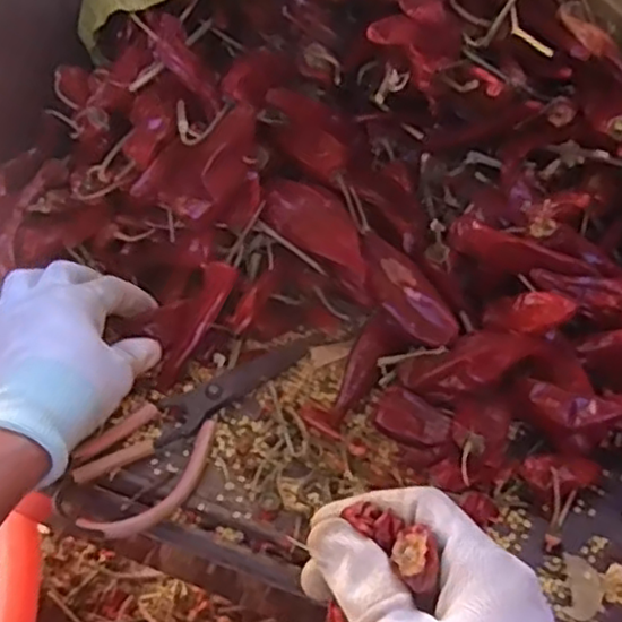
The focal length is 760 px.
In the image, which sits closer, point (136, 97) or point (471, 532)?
point (471, 532)

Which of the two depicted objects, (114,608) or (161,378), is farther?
(114,608)

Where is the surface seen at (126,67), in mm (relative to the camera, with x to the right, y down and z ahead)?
(-126, -165, 523)

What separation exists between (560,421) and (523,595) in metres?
0.202

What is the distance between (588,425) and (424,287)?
0.440 ft

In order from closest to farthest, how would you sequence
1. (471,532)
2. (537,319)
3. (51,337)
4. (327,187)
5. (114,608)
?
(471,532) < (51,337) < (537,319) < (327,187) < (114,608)

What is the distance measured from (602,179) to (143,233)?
1.044ft

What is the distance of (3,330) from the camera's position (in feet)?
1.382

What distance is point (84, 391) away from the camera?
1.297ft

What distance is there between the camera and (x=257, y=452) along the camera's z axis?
1.474 feet

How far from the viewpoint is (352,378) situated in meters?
0.471

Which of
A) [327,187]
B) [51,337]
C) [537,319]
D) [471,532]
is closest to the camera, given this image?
[471,532]

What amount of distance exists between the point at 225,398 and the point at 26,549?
0.921 ft

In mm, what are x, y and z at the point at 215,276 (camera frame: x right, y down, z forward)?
(-62, -22, 488)

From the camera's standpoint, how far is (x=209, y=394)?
0.466m

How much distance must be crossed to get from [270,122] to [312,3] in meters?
0.096

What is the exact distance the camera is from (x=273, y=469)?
435 millimetres

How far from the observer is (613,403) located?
422mm

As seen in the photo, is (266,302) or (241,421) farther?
(266,302)

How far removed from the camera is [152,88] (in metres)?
0.532

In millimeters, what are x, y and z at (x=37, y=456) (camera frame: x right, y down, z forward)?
(-135, 72, 367)

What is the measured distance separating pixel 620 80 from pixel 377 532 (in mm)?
350

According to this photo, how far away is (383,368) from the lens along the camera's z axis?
1.569ft
